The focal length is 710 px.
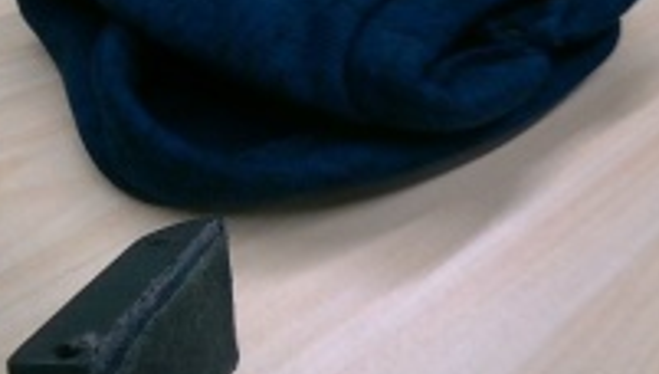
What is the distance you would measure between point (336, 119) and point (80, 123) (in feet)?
0.250

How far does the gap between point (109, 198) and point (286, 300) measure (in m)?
0.066

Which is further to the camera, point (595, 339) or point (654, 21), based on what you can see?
point (654, 21)

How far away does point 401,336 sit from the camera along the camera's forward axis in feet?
0.625

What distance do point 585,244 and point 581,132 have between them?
0.189ft

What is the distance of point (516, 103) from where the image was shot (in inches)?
8.55

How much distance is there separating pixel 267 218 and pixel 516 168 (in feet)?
0.283

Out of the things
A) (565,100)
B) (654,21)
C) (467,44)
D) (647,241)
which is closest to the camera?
(647,241)

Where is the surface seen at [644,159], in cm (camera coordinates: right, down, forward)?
(11.4, -1.0, 24.6)

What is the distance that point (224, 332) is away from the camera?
8.9 cm

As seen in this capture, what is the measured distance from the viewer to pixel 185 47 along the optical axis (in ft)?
0.716

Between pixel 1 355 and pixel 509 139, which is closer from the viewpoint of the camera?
pixel 1 355

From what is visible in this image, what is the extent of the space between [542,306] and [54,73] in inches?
7.40

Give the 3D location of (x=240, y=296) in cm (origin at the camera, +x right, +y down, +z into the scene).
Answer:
(-2.3, 3.0, 20.0)

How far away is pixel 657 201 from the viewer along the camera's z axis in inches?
9.05

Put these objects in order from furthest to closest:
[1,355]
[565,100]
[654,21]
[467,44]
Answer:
[654,21], [565,100], [467,44], [1,355]

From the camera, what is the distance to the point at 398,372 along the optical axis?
18.2 centimetres

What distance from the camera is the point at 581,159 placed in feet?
0.803

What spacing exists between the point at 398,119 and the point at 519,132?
0.074 m

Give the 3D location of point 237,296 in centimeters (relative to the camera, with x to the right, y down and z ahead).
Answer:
(-2.4, 3.0, 20.0)

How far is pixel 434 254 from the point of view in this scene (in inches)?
8.33

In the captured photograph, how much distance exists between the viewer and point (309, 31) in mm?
216

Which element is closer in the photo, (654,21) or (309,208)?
(309,208)
